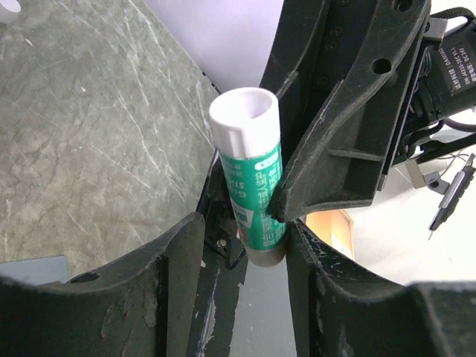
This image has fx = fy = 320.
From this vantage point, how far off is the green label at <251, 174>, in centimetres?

Somewhere near 9.3 cm.

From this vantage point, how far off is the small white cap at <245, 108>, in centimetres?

Somewhere near 9.0 cm.

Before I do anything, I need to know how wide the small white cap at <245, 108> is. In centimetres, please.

It measures about 1.9 cm.

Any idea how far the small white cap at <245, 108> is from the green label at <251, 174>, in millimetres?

19 mm or so.

